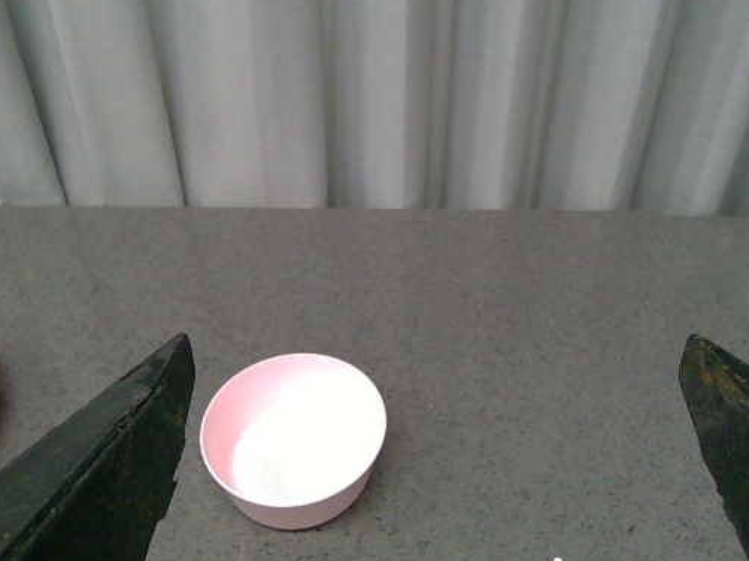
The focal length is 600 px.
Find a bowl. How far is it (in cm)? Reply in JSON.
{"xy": [294, 437], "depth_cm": 43.8}
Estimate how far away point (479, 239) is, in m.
0.671
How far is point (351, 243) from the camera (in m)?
0.660
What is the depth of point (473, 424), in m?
0.447
